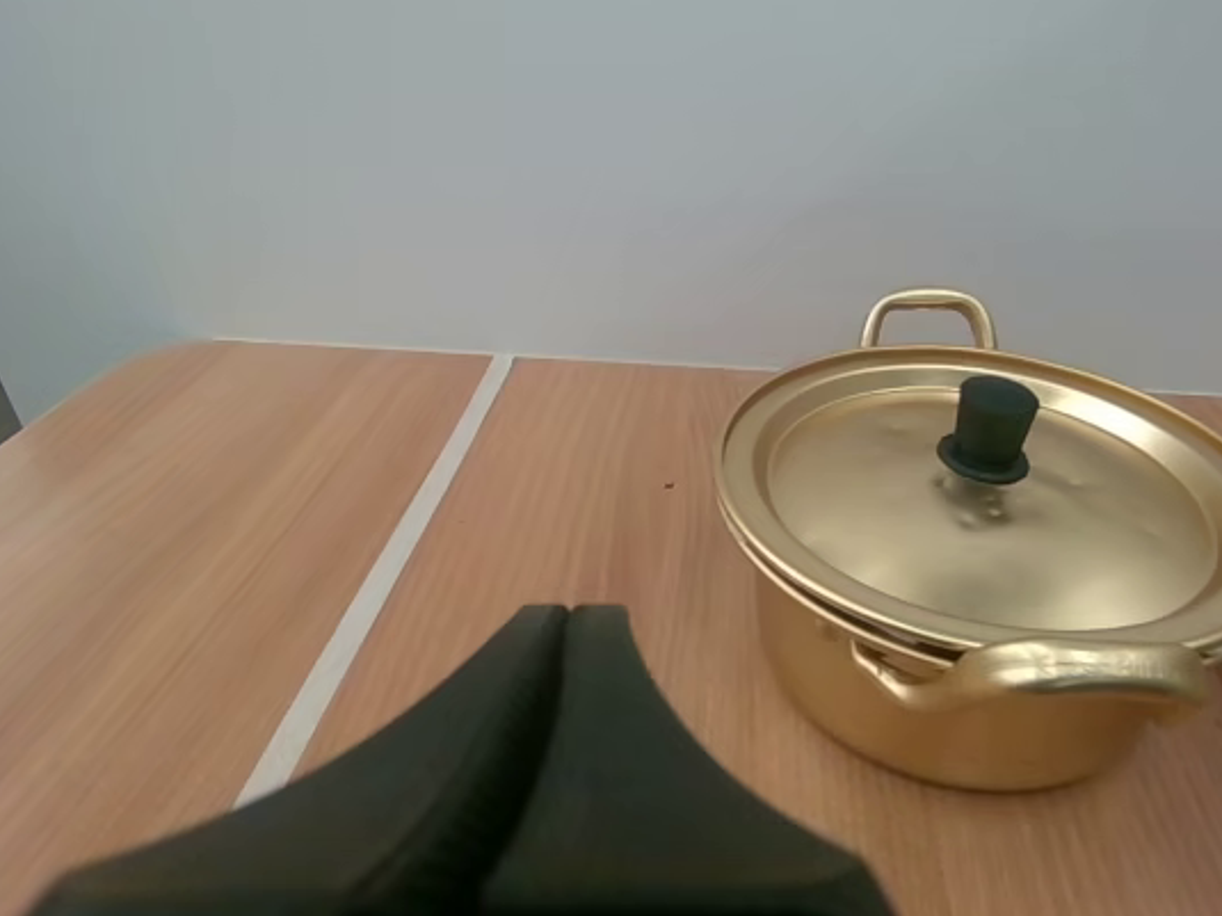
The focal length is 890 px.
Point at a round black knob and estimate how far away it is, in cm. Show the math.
Location: (999, 410)
Edges: (974, 481), (1013, 381)
Apparent span = √((1013 − 974)² + (481 − 381)²) = 107 px
Actual span ≈ 3.3 cm
Depth = focal length × actual span ÷ apparent span = 890 × 3.3 ÷ 107 = 27.4 cm
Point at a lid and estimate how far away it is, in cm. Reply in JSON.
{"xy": [958, 512], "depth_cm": 25.7}
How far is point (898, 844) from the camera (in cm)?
24.8
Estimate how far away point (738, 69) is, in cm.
41.7
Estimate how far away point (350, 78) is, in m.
0.439
